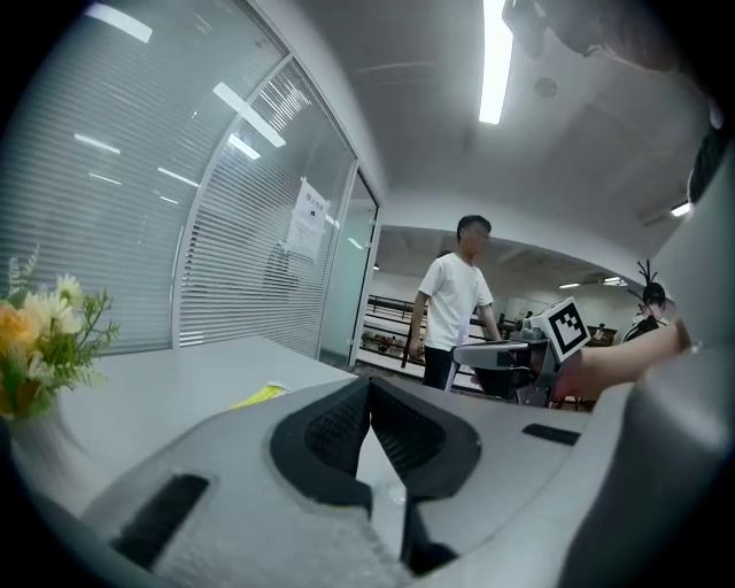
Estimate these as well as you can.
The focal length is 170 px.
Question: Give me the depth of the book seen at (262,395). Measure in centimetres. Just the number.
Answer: 39.5

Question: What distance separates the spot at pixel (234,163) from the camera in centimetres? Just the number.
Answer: 53.7

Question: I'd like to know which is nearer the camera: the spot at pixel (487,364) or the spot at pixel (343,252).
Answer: spot at pixel (487,364)

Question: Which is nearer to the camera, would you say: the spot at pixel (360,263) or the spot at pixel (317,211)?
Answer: spot at pixel (317,211)

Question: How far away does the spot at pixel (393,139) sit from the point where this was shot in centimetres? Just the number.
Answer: 219.9

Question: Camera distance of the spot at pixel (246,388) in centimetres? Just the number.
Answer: 41.9

